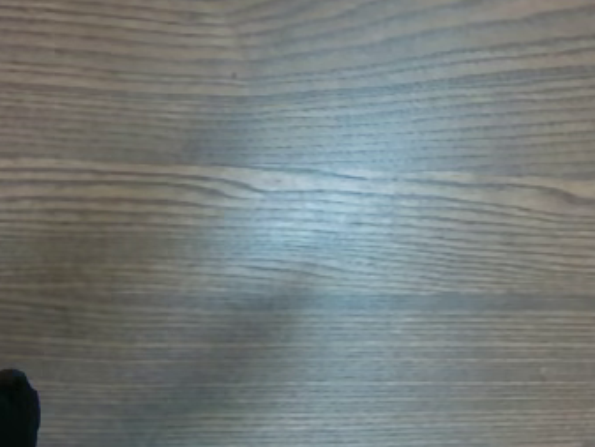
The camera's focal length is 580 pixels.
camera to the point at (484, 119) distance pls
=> Maybe 35 centimetres.
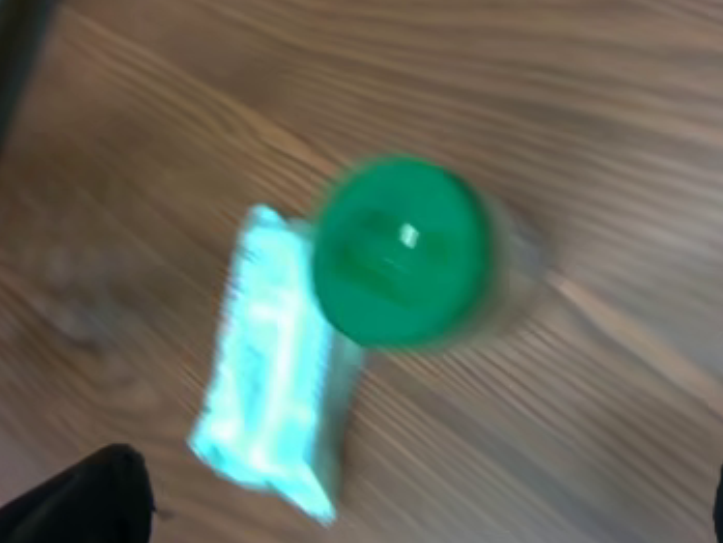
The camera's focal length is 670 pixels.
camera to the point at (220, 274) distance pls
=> Maybe 37 centimetres.
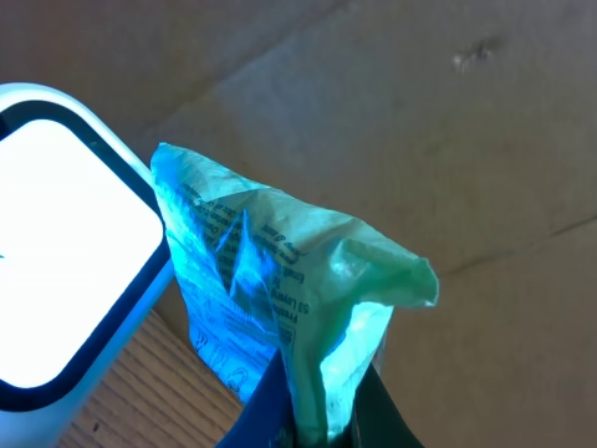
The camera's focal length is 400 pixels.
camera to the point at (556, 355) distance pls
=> Maybe 22 centimetres.
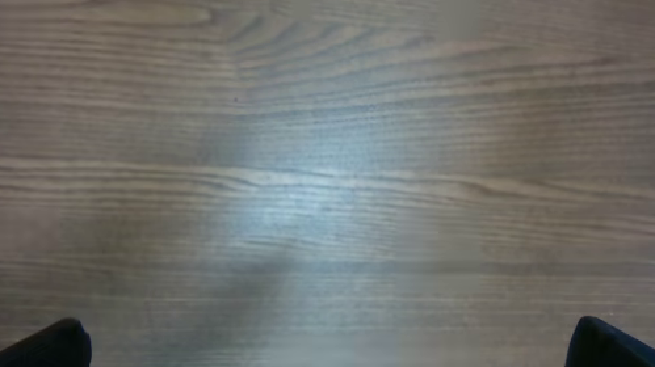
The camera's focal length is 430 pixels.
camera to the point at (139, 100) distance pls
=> Maybe 31 centimetres.
